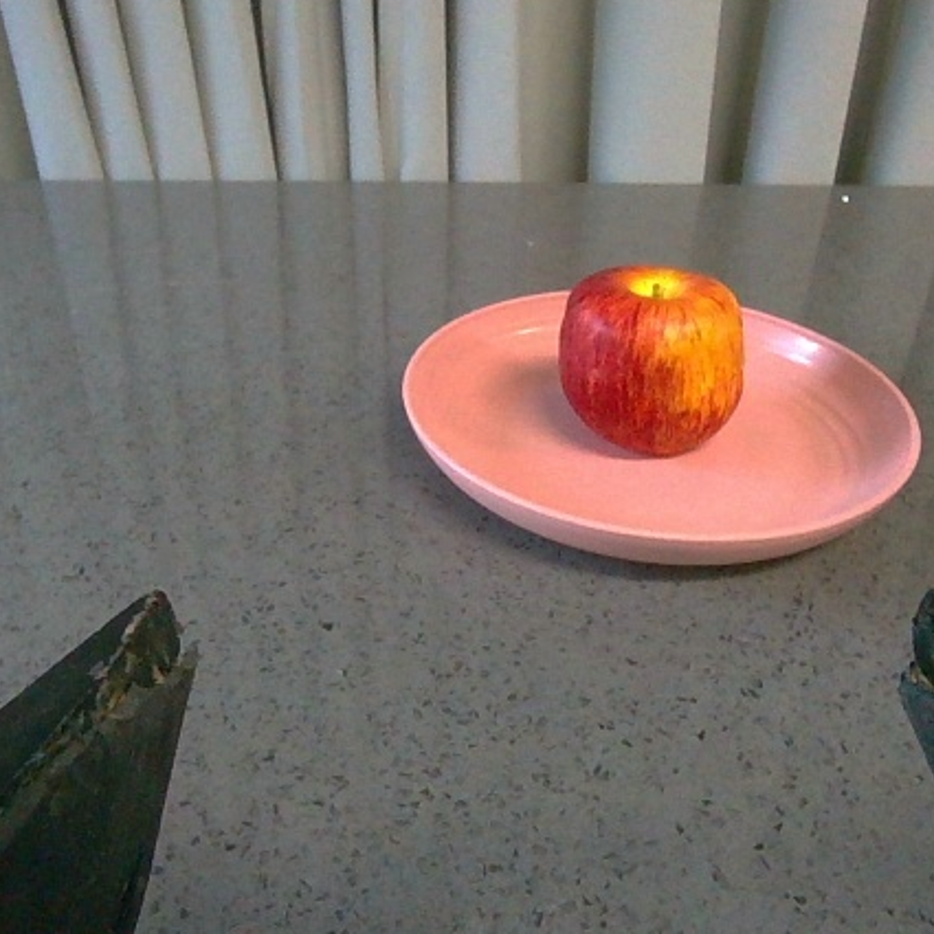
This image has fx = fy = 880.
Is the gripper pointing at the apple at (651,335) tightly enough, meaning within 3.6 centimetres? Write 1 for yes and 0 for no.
0
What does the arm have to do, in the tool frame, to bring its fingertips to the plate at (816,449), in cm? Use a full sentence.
In the end effector's frame, the offset from the fingertips to the plate at (816,449) is 13.3 centimetres to the right, 11.2 centimetres down and 21.2 centimetres forward.
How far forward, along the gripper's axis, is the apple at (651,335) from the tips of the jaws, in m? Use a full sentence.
Along the gripper's pointing direction, the apple at (651,335) lies ahead of the fingertips by 0.200 metres.
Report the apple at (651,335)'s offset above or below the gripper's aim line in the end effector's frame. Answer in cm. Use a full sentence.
The TCP, moving up or down in the end effector's frame to center on the apple at (651,335), needs to go 5.7 centimetres down.
